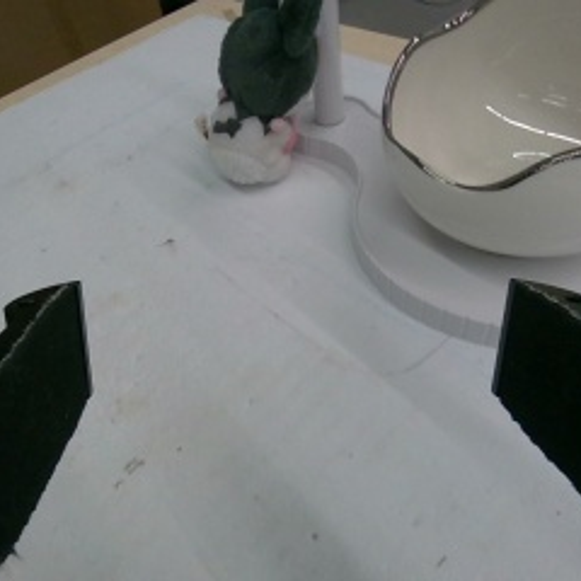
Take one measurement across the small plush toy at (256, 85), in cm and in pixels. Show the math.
Physical size ≈ 5.3 cm
Edges: (217, 74), (301, 98)
Size in pixels = √((301 - 217)² + (98 - 74)²) = 87 px
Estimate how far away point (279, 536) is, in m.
0.198
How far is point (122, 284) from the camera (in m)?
0.310
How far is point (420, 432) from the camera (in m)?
0.215
